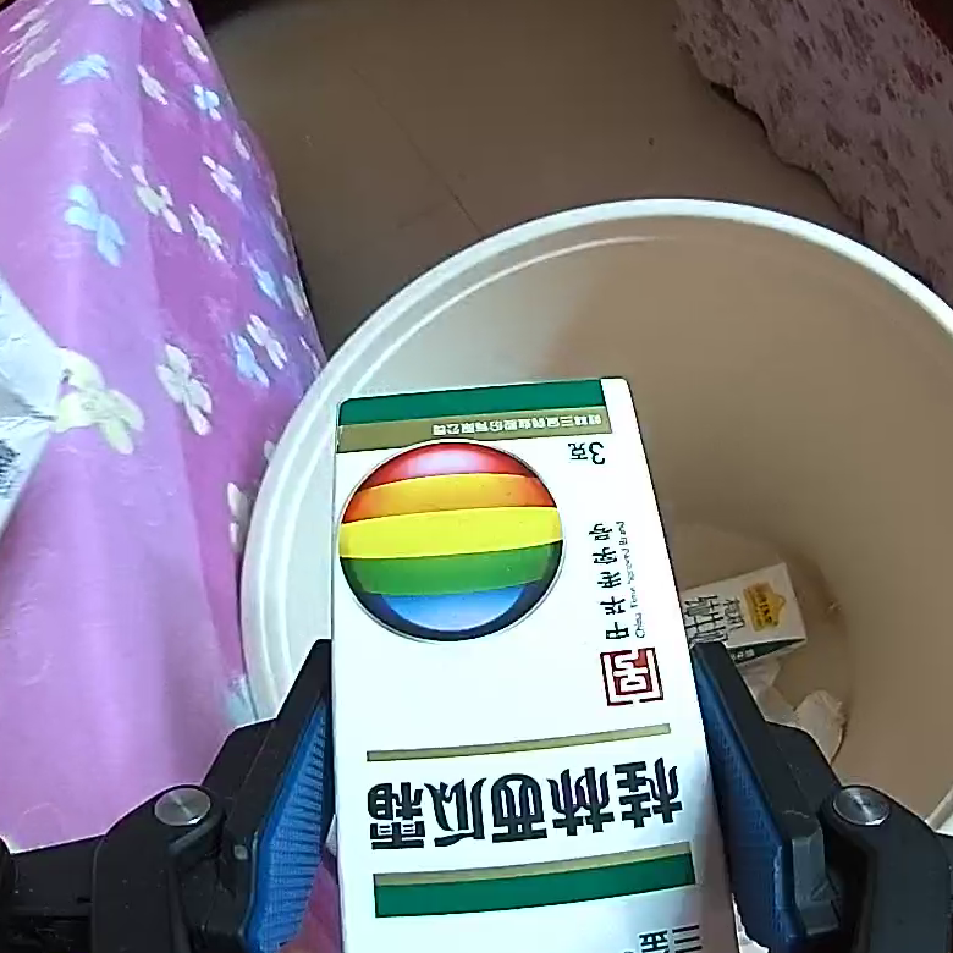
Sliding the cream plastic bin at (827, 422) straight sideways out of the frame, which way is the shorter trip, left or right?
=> Right
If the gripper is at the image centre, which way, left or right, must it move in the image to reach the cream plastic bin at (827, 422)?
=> Right
